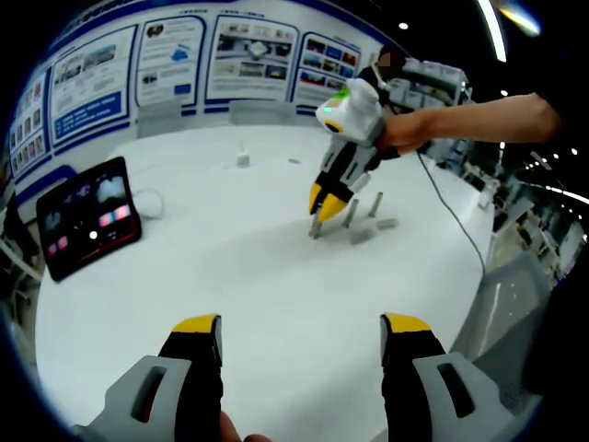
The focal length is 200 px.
(1) what is distance of the spot at pixel (421, 253) to the camera
(in centimeters) Digits only.
Solution: 33.4
(2) Length of the straight line joining the spot at pixel (436, 245) and the spot at pixel (343, 252) in centimeters? Digits only.
Solution: 25.4
(3) Is it the spot at pixel (318, 93) or the spot at pixel (436, 245) that's farther from the camera?
Solution: spot at pixel (318, 93)
